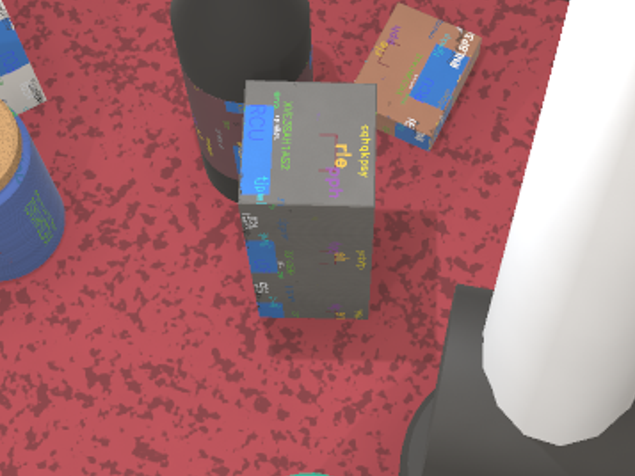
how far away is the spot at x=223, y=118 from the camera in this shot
75.3 cm.
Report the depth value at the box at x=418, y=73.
87.5 cm.
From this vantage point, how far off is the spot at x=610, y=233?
44.7 cm.
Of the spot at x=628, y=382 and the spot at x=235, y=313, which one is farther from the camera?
The spot at x=235, y=313.
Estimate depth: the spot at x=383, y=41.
88.4 cm.
